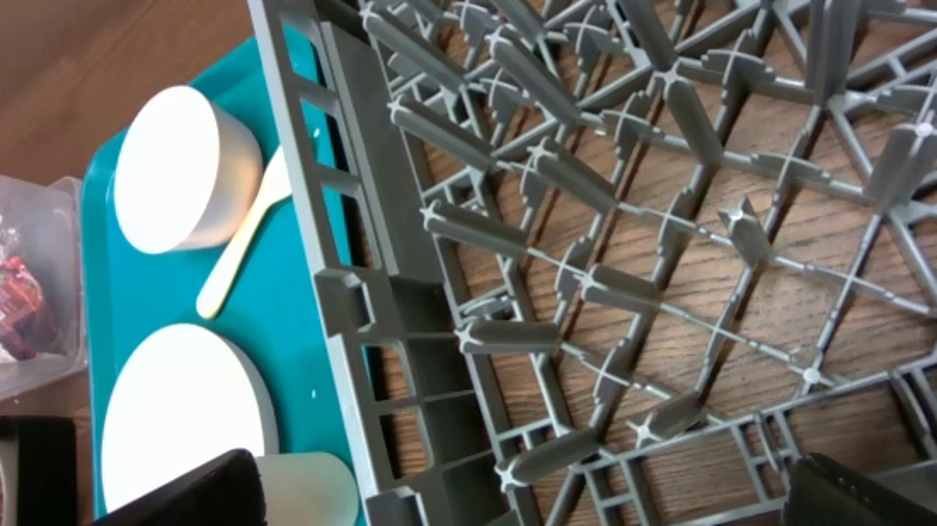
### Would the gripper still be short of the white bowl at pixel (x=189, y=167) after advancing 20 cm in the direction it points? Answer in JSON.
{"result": true}

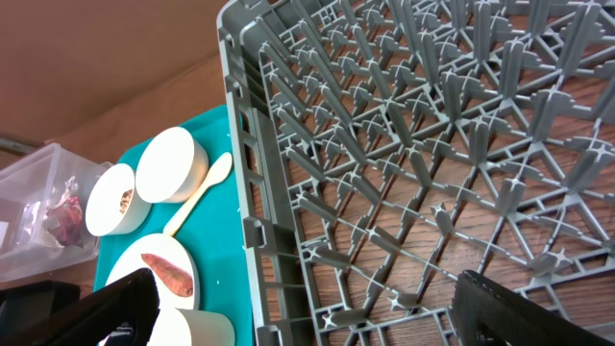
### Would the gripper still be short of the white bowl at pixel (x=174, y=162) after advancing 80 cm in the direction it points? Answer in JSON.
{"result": false}

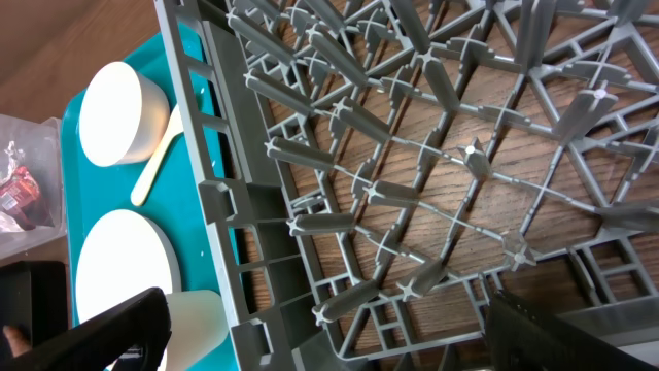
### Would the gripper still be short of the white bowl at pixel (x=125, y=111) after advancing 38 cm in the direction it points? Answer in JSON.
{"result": false}

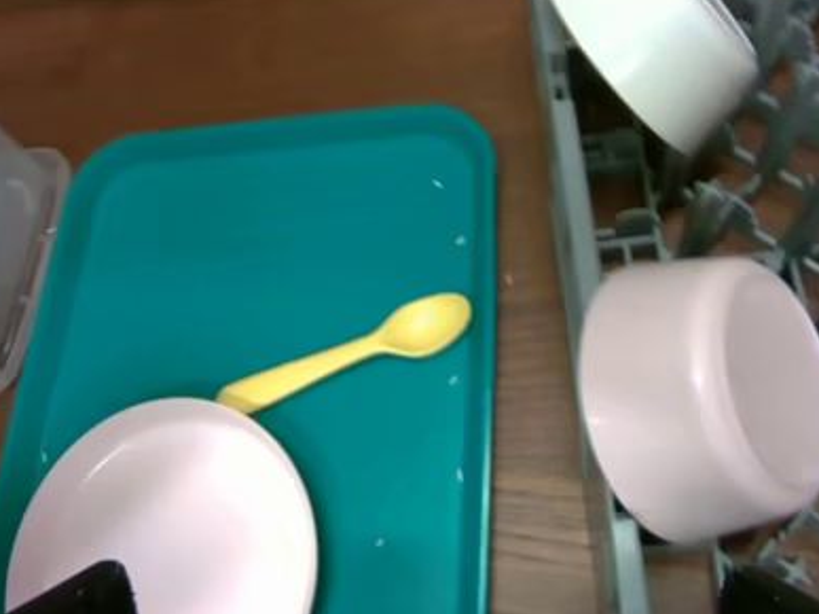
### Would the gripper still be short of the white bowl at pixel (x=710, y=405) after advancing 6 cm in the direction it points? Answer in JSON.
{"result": true}

